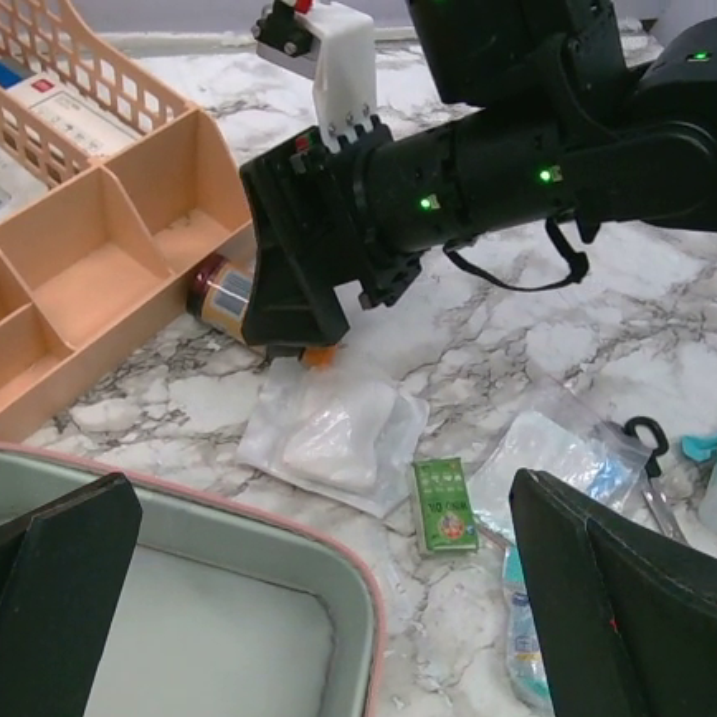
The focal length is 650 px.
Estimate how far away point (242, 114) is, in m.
0.552
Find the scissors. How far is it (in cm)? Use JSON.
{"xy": [655, 494], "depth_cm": 45.5}
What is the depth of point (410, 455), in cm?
42.4
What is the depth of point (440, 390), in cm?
45.8
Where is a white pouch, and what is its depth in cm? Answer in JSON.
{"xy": [336, 430], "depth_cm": 39.5}
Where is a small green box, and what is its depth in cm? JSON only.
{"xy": [445, 524], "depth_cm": 38.6}
